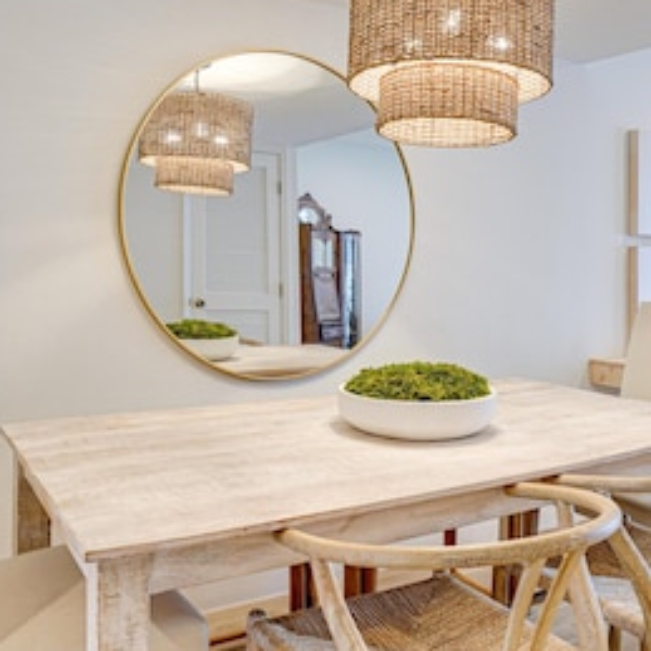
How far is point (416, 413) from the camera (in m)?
1.646
